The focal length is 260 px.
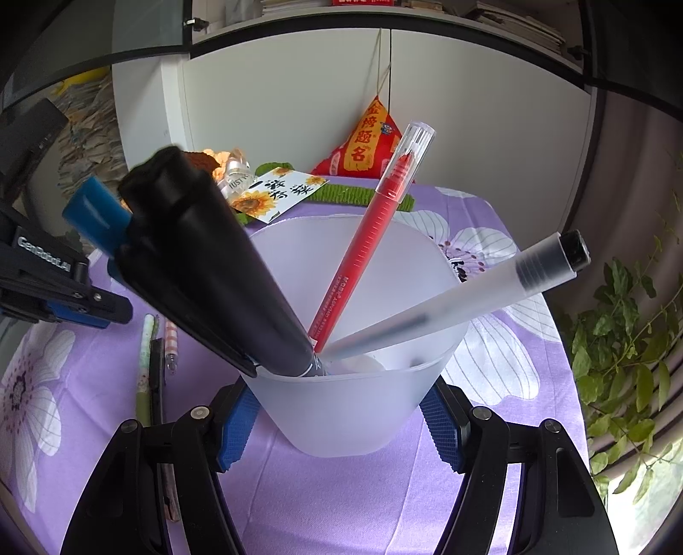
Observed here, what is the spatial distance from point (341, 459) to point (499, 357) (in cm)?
12.2

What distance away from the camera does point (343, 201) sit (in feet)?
0.99

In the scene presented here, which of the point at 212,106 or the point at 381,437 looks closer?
the point at 381,437

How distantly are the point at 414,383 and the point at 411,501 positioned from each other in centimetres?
7.6

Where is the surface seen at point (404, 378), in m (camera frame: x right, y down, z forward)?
(0.018, 0.024, 0.069)

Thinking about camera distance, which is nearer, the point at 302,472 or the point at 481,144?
the point at 302,472

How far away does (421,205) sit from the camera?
31.4 centimetres

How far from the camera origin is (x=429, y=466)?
0.11 m

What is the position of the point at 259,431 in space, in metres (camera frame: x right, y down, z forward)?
(-0.043, 0.074, 0.122)

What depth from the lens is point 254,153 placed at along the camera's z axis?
56.1 centimetres

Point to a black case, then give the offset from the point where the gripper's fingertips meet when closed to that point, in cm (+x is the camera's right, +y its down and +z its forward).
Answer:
(214,273), offset (-2.2, -4.0, -8.9)

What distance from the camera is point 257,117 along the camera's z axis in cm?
49.4

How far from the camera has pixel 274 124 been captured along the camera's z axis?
0.50 meters

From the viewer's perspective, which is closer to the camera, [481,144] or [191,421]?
[191,421]

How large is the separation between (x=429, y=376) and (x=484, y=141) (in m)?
0.60

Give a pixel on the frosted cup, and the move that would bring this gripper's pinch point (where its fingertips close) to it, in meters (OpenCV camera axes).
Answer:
(354, 401), offset (0.003, -0.004, -0.057)

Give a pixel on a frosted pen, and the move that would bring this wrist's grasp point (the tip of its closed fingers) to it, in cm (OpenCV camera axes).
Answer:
(461, 299), offset (2.7, -3.5, -7.2)

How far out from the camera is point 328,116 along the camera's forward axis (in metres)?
0.48

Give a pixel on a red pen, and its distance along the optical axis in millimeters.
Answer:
(367, 239), 90 millimeters

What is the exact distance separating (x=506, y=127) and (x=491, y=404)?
58.4 centimetres

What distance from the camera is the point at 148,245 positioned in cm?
3.4
